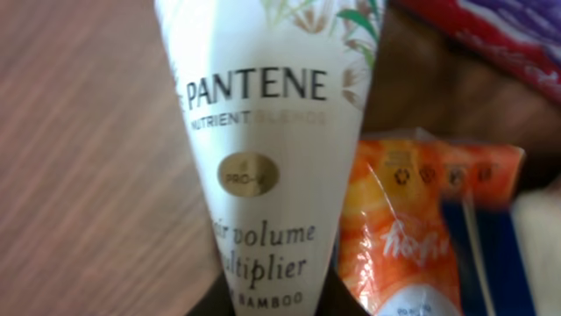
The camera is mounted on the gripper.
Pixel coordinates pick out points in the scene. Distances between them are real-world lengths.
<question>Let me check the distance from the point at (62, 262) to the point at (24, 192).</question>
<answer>Straight line: 3.4 centimetres.</answer>
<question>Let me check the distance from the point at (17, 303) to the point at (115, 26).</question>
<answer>Straight line: 13.3 centimetres.</answer>
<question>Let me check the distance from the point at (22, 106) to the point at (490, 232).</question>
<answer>Straight line: 18.4 centimetres.</answer>
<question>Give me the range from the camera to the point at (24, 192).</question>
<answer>11.8 centimetres.</answer>
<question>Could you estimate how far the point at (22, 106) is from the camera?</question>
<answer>Somewhere near 11.1 centimetres.</answer>
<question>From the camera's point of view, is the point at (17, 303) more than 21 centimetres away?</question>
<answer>no</answer>
